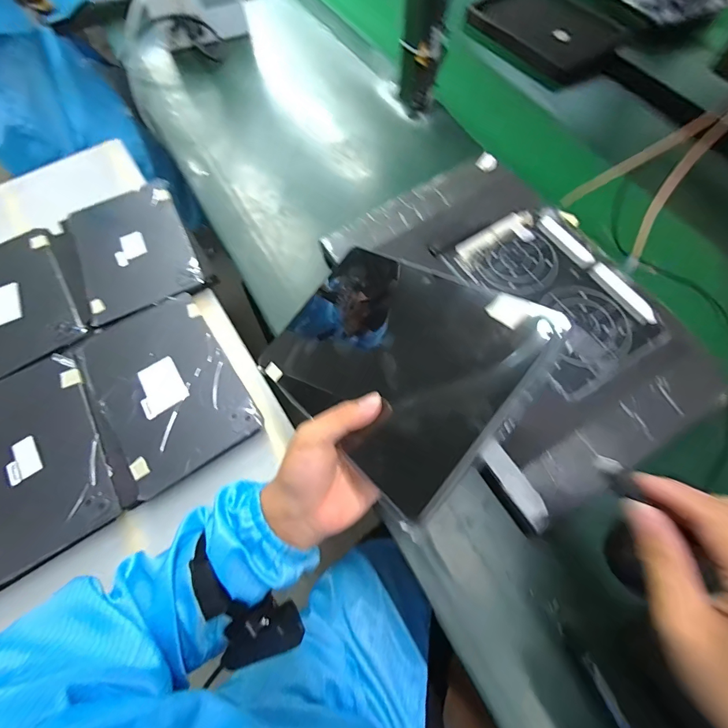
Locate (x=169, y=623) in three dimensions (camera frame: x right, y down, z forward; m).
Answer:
(-0.157, 0.210, 0.312)

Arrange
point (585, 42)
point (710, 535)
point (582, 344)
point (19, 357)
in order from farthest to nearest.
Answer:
point (585, 42), point (19, 357), point (582, 344), point (710, 535)

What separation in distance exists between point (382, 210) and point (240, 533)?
0.39m

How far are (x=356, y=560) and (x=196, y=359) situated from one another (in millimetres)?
359

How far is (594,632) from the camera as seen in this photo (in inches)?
12.64

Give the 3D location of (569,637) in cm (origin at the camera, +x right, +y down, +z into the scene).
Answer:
(17.0, 22.7, 32.1)

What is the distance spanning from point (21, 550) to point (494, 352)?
22.05 inches

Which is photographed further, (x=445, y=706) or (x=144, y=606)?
(x=445, y=706)

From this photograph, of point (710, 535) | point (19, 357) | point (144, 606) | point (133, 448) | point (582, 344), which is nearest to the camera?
point (710, 535)

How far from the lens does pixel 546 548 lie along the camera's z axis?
344 millimetres

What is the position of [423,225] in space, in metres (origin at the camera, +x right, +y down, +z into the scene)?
(0.072, -0.169, 0.470)

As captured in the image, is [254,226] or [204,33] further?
[204,33]

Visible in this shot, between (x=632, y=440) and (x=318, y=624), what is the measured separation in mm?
412

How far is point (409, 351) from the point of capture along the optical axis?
31.1 centimetres

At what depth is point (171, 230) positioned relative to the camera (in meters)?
0.65

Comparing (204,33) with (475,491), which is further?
(204,33)

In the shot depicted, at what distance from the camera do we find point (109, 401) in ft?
1.69

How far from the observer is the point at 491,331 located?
278mm

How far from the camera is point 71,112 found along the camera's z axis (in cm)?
88.4

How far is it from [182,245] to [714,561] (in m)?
0.72

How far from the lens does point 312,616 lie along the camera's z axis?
0.49 meters

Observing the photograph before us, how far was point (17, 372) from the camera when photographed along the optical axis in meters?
0.53

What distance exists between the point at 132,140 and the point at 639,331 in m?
1.16
